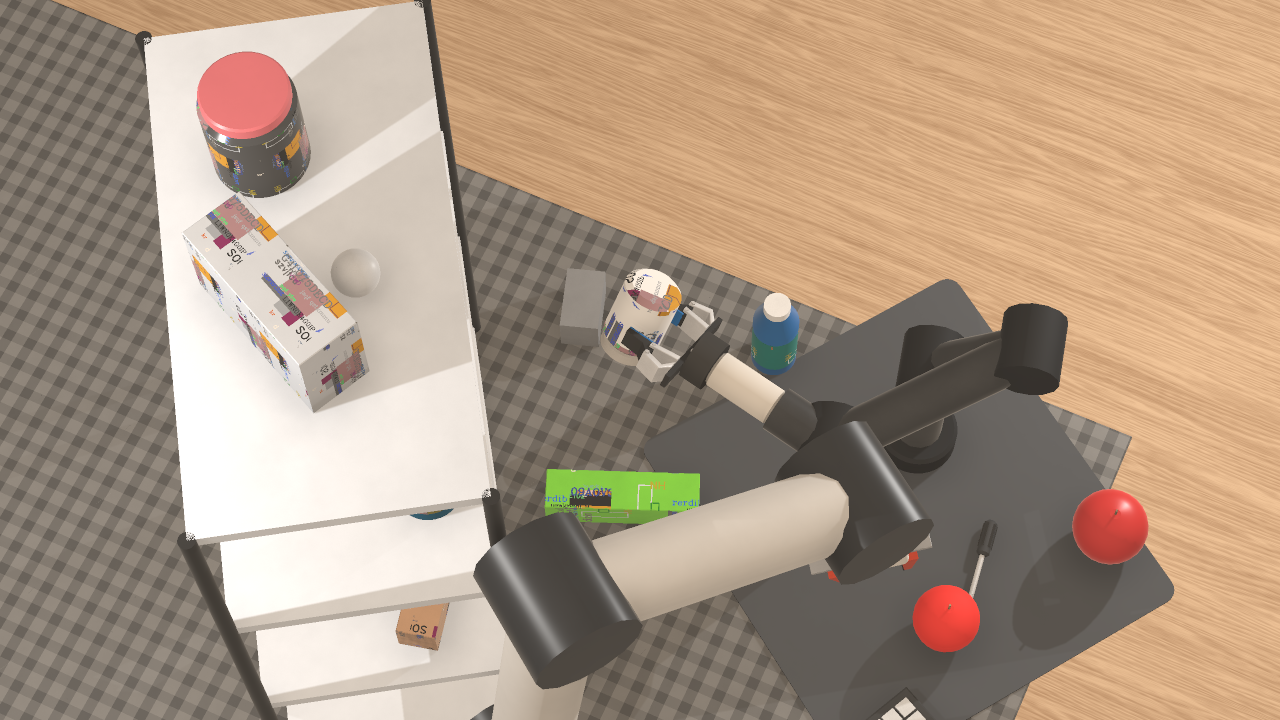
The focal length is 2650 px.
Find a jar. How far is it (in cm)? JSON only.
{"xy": [253, 124], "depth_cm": 224.6}
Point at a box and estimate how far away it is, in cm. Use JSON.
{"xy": [620, 494], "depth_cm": 292.6}
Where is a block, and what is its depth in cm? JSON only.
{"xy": [583, 307], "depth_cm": 301.9}
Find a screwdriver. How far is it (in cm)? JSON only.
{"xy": [983, 549], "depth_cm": 292.2}
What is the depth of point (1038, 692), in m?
3.638
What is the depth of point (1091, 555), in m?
2.893
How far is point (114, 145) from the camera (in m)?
3.172
